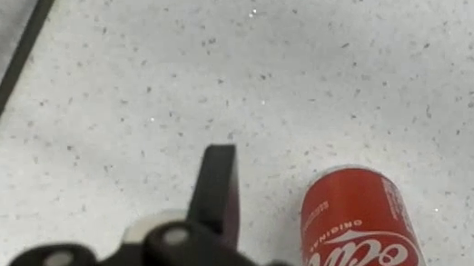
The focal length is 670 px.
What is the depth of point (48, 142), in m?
0.335
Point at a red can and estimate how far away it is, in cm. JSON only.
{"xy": [363, 259], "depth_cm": 27.3}
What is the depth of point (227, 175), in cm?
14.1
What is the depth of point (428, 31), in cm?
33.1
